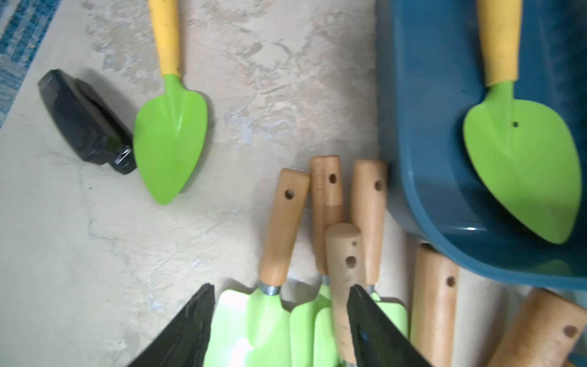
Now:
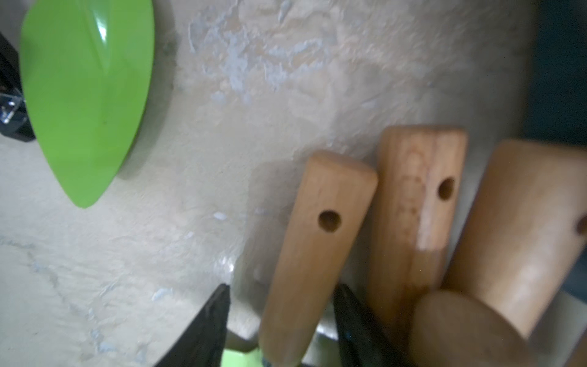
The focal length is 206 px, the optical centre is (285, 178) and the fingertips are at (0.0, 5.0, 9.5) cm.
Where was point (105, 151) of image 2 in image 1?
[177, 175]
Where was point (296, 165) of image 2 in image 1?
[277, 180]
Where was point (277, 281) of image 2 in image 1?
[268, 230]
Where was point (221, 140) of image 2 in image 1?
[237, 169]
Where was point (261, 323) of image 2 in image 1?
[259, 269]
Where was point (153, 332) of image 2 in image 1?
[190, 290]
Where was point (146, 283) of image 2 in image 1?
[188, 256]
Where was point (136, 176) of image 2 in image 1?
[188, 191]
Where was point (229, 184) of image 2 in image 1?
[241, 192]
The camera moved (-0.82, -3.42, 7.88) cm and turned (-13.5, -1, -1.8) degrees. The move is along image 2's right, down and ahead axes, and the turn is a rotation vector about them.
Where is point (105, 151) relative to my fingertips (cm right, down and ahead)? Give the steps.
Match in image 1: (177, 175)
Lens distortion: small
With the camera's turn undone = (177, 175) rotated by (13.5, 1, 1.8) degrees = (179, 122)
Parallax in x = 179 - 105 = 74 px
Pixels from centre = 179 - 285 = -106 px
Depth = (focal length × move right - pixels from centre × move ahead) / parallax = (206 × (-0.82) - (-106) × 7.88) / 74 = (-168.92 - (-835.28)) / 74 = 666.36 / 74 = 9.0 cm
Right of the camera = (x - centre x) × depth / focal length = (105 - 285) × 9.0 / 206 = -7.9 cm
Down from the camera = (y - centre y) × depth / focal length = (151 - 178) × 9.0 / 206 = -1.2 cm
From the fingertips = (right, down, depth) - fingertips = (-7.9, -1.2, 9.0) - (0.0, 5.0, 9.5) = (-7.9, -6.2, -0.5) cm
Between the fingers? no
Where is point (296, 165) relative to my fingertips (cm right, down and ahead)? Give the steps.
Match in image 1: (277, 180)
Lens distortion: small
With the camera's turn undone = (277, 180) rotated by (13.5, 1, 1.8) degrees = (281, 130)
Parallax in y = 130 - 165 = -35 px
Pixels from centre = 130 - 178 = -48 px
Depth = (focal length × move down - pixels from centre × move ahead) / parallax = (206 × (-3.42) - (-48) × 7.88) / (-35) = (-704.52 - (-378.24)) / (-35) = -326.28 / (-35) = 9.3 cm
Right of the camera = (x - centre x) × depth / focal length = (296 - 285) × 9.3 / 206 = 0.5 cm
Down from the camera = (y - centre y) × depth / focal length = (165 - 178) × 9.3 / 206 = -0.6 cm
From the fingertips = (right, down, depth) - fingertips = (0.5, -0.6, 9.3) - (0.0, 5.0, 9.5) = (0.5, -5.6, -0.2) cm
Between the fingers? no
